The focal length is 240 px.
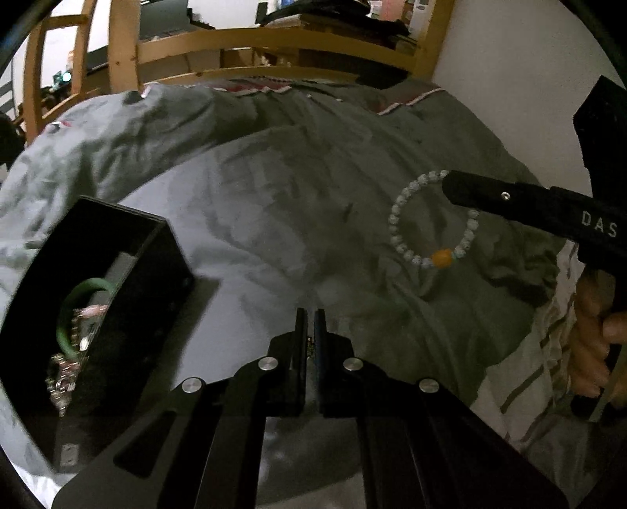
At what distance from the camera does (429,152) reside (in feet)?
1.120

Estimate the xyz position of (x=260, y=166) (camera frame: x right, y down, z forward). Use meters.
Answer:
(-0.054, -0.099, 0.237)

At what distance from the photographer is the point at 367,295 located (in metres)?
0.191

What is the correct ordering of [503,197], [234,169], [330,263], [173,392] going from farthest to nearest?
[234,169], [330,263], [503,197], [173,392]

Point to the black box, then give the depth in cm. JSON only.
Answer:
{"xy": [157, 282], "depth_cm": 12.4}

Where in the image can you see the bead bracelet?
(433, 219)

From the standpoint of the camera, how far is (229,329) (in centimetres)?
14.8

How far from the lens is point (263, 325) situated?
0.511 ft

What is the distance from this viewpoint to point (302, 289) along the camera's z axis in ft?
0.596

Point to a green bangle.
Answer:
(84,290)

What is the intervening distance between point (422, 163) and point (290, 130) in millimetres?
187

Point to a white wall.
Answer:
(510, 86)

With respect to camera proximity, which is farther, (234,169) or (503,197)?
(234,169)

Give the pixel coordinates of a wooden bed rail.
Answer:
[274,41]

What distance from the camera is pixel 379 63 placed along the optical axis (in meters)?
0.663

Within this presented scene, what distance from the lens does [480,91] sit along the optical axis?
0.539 metres

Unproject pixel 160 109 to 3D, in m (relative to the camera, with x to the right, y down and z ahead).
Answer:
(-0.163, -0.163, 0.185)

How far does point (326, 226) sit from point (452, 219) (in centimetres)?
16.1

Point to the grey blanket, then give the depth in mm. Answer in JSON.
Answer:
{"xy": [274, 204], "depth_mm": 218}

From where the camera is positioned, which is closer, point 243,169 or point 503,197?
point 503,197

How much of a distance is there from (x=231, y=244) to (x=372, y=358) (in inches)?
5.37

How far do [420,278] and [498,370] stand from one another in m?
0.124

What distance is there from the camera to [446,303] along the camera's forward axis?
192 millimetres
